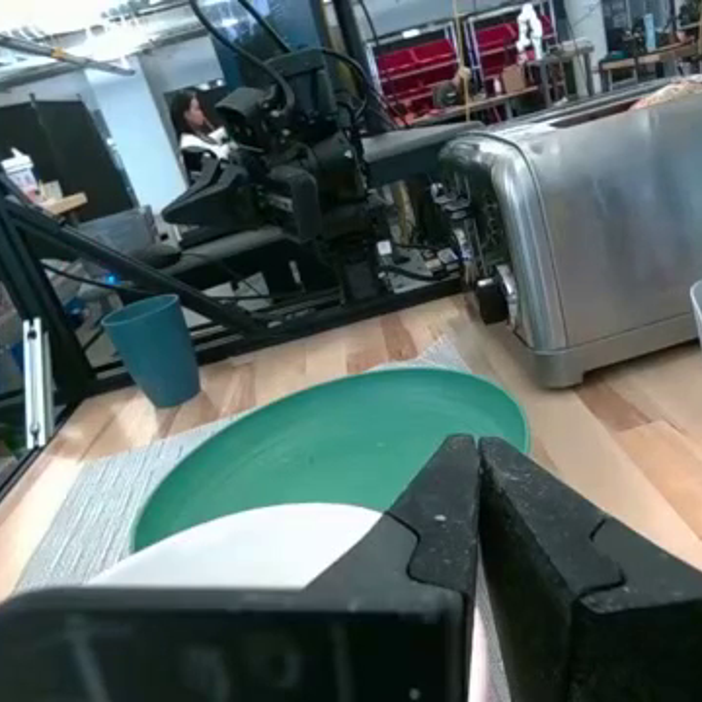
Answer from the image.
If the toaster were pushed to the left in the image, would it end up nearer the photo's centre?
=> yes
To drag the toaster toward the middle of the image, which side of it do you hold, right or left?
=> left
